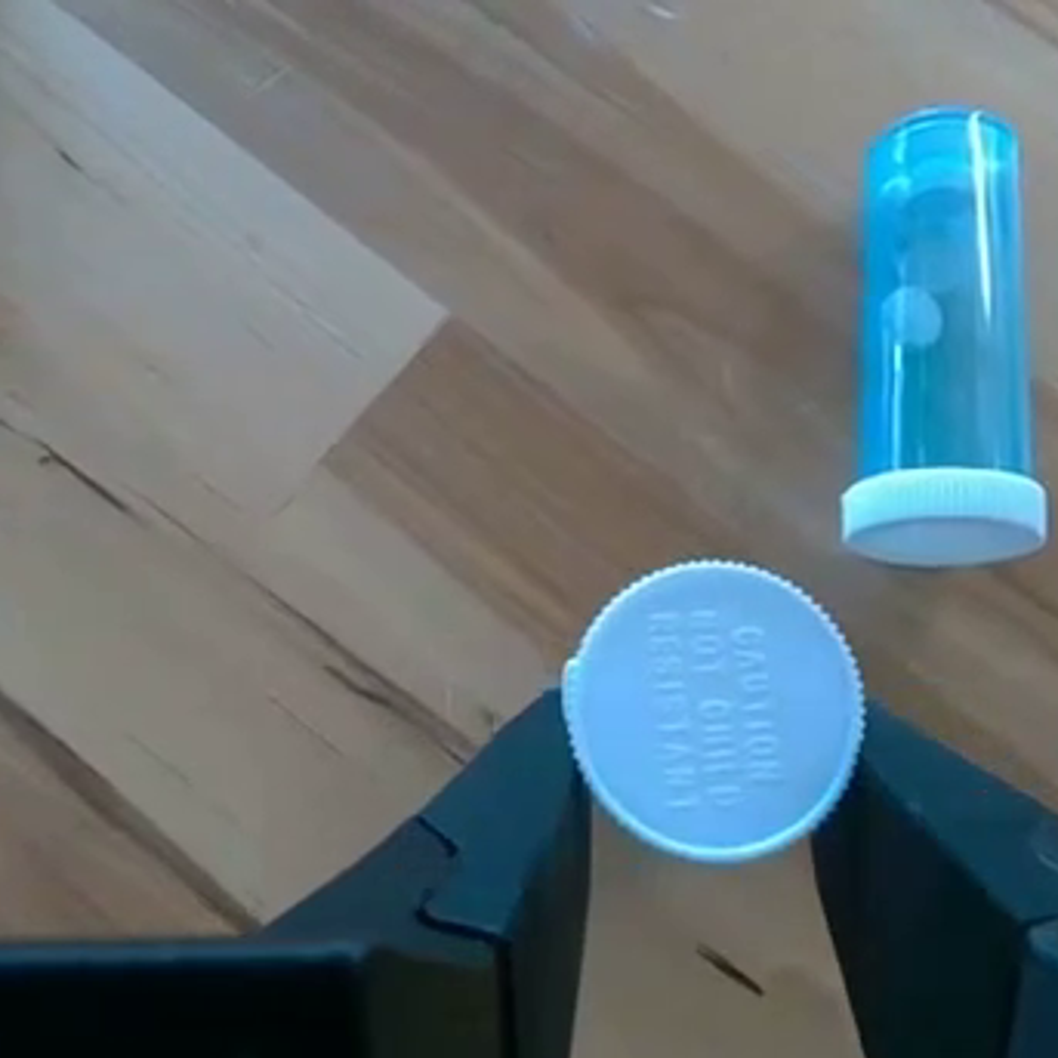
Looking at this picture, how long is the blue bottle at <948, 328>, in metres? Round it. 0.07 m.
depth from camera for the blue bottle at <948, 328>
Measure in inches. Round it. Its depth is about 5 in.
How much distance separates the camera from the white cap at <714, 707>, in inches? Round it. Looks like 3 in.
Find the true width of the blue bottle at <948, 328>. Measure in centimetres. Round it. Looks like 2 cm.
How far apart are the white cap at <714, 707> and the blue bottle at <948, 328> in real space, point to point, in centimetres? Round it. They're about 8 cm apart.
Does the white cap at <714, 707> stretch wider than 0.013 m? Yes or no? yes
